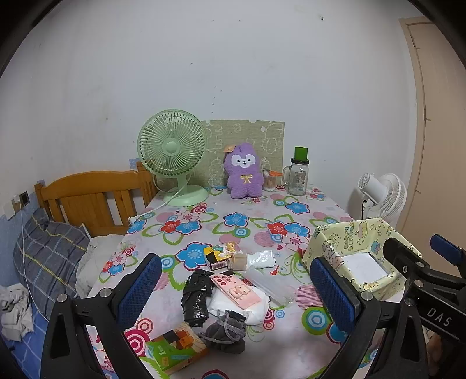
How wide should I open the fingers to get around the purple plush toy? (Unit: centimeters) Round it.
It measures about 12 cm.

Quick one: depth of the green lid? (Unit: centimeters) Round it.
It's roughly 62 cm from the lens.

